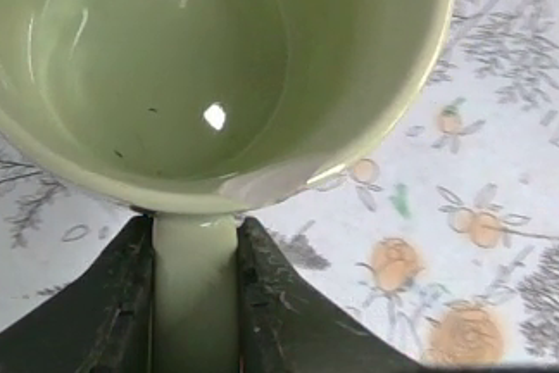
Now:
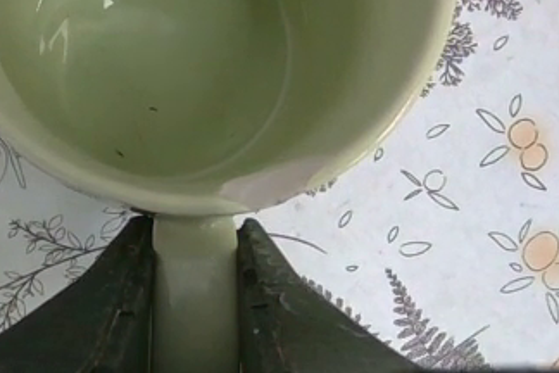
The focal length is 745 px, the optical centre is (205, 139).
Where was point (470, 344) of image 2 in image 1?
[300, 240]
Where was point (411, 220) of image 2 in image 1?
hidden
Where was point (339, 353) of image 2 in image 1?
on the gripper
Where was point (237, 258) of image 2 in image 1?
on the gripper
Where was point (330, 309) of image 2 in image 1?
on the gripper
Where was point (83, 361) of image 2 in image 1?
on the gripper
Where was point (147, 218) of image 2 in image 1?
on the gripper
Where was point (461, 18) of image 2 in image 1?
out of view
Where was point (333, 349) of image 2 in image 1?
on the gripper
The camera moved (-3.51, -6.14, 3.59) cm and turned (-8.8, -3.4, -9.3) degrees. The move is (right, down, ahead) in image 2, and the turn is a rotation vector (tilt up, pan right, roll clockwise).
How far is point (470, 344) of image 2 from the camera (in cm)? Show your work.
Same point in image 1: (300, 240)
Lens distortion: small
Without the rotation = (300, 240) rotated by (8.8, 3.4, 9.3) degrees = (336, 143)
Parallax in y = 143 − 344 = -201 px
Pixels from centre = 143 − 139 = 4 px
Depth = (focal length × move down − pixels from centre × move ahead) / parallax = (745 × (-6.14) − 4 × 3.59) / (-201) = (-4574.3 − 14.36) / (-201) = -4588.66 / (-201) = 22.8 cm
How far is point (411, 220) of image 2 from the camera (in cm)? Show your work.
Same point in image 1: hidden, so can't triangulate
Depth ≈ 22.0 cm
